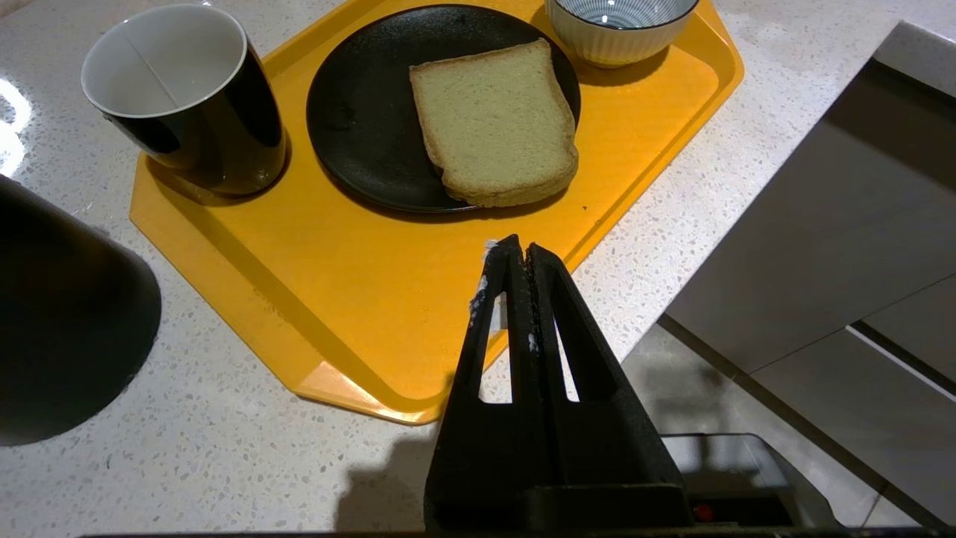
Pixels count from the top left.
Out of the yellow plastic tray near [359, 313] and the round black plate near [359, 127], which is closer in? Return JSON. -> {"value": "yellow plastic tray"}
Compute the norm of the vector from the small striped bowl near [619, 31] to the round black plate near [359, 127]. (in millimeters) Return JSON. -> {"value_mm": 195}
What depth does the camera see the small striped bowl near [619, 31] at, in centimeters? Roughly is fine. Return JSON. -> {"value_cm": 33}
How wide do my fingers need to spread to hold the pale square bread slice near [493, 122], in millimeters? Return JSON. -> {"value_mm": 103}
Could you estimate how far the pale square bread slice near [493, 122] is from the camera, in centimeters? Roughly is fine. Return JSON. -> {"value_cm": 34}
